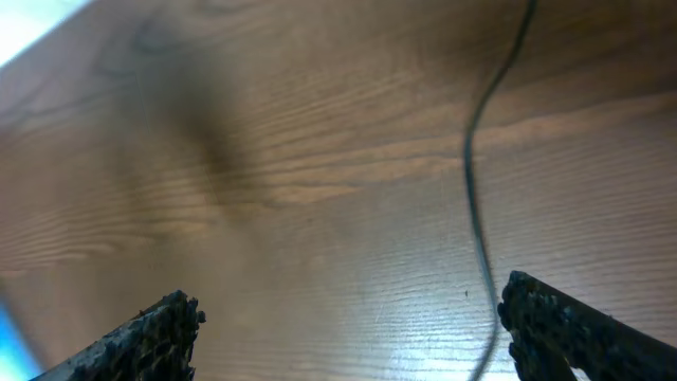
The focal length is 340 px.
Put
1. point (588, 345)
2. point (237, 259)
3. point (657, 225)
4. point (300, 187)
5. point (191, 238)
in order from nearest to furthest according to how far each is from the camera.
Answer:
point (588, 345)
point (657, 225)
point (300, 187)
point (237, 259)
point (191, 238)

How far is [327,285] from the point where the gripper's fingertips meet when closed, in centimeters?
22.8

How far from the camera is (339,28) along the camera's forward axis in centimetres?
31.8

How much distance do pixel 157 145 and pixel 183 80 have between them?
0.085 meters

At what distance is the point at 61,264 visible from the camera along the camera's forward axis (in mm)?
492

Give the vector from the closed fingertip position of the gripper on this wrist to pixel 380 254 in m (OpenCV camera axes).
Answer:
(0.039, 0.022, 0.202)

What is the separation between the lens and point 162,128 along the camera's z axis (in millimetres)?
412

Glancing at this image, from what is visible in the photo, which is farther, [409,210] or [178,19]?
[178,19]

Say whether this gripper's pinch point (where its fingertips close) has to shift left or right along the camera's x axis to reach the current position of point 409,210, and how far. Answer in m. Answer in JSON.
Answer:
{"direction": "right", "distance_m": 0.062}

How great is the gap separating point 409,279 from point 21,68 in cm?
68.4

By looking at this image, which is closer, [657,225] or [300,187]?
[657,225]

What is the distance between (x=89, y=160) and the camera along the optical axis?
0.470 m

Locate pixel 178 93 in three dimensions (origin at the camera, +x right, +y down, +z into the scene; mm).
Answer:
(-185, -112, 402)

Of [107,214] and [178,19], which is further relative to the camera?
[107,214]

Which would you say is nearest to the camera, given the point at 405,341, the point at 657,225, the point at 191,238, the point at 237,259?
the point at 657,225

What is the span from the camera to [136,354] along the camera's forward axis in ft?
0.223

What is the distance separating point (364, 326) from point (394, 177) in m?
0.133

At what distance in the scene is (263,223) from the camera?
0.347 meters

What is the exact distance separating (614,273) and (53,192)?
668mm

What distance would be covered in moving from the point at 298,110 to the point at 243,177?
91 millimetres

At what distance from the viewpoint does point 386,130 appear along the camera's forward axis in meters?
0.297

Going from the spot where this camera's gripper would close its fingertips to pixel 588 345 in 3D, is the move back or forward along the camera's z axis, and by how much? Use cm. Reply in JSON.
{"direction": "back", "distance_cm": 3.1}

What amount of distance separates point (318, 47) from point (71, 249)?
0.449 meters

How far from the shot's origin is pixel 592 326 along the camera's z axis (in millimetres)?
65

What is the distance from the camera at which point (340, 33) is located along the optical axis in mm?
318

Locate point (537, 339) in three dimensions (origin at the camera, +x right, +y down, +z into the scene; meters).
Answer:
(0.046, 0.034, 0.077)

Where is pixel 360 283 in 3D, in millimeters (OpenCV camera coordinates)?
(22, 83, 303)
